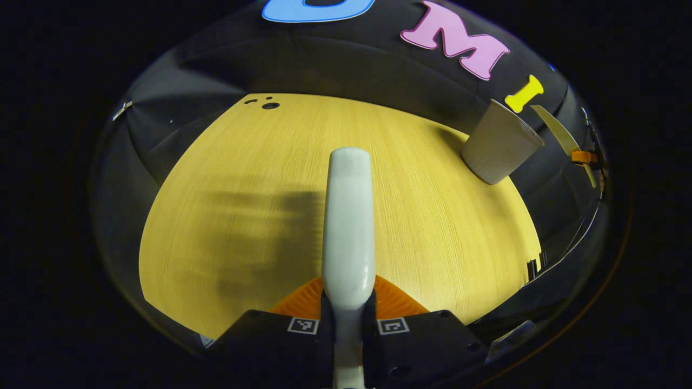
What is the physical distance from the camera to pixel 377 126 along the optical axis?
1.379 ft

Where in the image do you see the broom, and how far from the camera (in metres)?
(348,216), 0.116 metres

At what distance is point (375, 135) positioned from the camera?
0.389m

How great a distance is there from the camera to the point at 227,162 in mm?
257

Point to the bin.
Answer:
[499,148]

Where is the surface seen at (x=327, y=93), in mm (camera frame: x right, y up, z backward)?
(-61, 395, -475)

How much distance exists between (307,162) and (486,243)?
1.338 feet

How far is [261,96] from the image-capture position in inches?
17.25

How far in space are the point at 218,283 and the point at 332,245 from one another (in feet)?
0.593

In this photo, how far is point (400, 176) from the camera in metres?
0.317

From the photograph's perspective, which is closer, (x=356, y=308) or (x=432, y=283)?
(x=356, y=308)

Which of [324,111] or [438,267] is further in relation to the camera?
[324,111]

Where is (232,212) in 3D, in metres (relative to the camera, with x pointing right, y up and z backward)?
(-0.163, -0.024, -0.211)

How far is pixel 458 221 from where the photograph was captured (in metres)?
0.281

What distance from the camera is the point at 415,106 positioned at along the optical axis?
506 millimetres

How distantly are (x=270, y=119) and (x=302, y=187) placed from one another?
9.97 inches

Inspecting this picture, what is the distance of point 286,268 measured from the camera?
186mm

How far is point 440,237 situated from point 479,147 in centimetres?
34.4
